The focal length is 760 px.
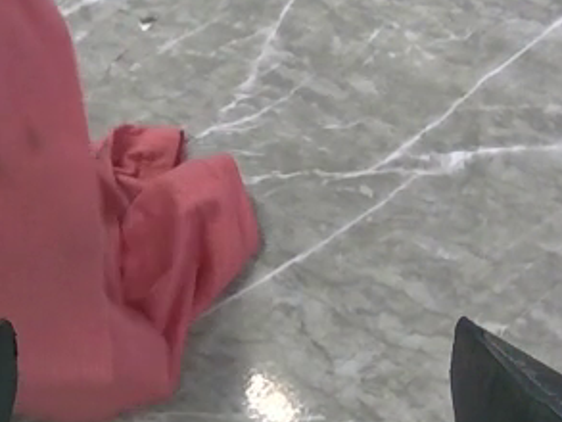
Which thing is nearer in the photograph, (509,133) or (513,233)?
(513,233)

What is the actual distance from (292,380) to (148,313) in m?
0.083

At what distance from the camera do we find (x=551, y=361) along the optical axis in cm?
38.2

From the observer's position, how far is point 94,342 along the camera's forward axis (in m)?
0.336

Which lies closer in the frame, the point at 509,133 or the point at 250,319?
the point at 250,319

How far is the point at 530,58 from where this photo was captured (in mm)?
472

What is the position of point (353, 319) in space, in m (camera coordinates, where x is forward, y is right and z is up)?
(0.406, 0.039, -0.059)

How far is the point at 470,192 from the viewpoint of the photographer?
1.420 ft

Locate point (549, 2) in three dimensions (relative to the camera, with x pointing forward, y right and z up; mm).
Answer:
(490, 171, 132)

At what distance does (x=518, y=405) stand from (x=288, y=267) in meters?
0.317

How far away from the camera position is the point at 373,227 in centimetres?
43.0

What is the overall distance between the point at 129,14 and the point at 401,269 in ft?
0.880

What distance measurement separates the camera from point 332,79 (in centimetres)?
48.3

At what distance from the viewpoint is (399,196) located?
0.438 m

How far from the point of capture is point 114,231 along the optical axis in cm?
39.4

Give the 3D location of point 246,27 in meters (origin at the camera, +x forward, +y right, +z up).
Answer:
(0.512, -0.024, 0.122)

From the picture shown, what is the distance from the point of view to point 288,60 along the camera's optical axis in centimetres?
49.5

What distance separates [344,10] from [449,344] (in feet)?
0.779

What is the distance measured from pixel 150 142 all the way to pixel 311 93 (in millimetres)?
107

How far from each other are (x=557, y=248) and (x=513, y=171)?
5.2 centimetres

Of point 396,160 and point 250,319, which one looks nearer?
point 250,319
